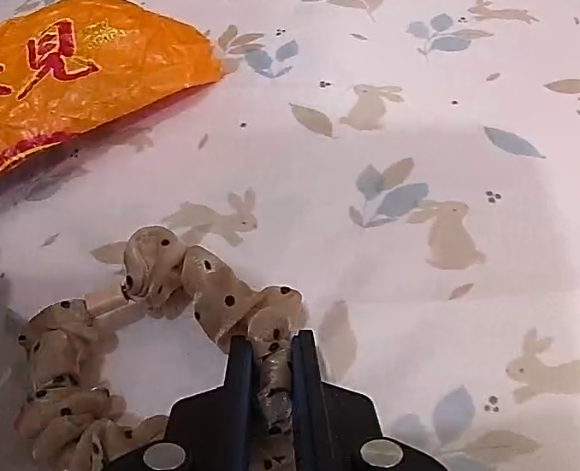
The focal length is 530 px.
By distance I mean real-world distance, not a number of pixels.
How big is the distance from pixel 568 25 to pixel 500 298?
0.445ft

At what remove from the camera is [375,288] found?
0.14 meters

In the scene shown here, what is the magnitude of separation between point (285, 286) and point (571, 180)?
91mm

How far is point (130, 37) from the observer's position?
6.95 inches

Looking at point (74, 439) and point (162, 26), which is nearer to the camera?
point (74, 439)

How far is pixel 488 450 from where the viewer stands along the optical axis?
4.19 inches

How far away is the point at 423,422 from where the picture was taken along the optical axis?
0.11 metres

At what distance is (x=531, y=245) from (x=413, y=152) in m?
0.05

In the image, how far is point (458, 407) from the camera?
114 millimetres

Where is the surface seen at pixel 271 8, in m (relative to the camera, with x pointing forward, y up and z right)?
(0.218, 0.099, -0.008)

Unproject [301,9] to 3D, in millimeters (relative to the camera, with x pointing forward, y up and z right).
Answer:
(215, 97, 5)

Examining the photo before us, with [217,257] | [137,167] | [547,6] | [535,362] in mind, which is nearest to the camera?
[535,362]

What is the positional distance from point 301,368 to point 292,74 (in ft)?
0.40

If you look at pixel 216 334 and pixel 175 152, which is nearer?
pixel 216 334

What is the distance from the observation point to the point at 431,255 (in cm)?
13.8

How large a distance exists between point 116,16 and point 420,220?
132 mm

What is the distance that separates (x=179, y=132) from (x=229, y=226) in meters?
0.05

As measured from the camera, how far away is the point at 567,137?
0.15 metres

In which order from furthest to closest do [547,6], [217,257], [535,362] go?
[547,6], [217,257], [535,362]

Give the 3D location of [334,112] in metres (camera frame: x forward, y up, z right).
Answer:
(0.175, 0.041, 0.015)

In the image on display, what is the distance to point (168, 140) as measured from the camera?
18.0cm

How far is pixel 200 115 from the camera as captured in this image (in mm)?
185

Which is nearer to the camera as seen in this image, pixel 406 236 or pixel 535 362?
pixel 535 362
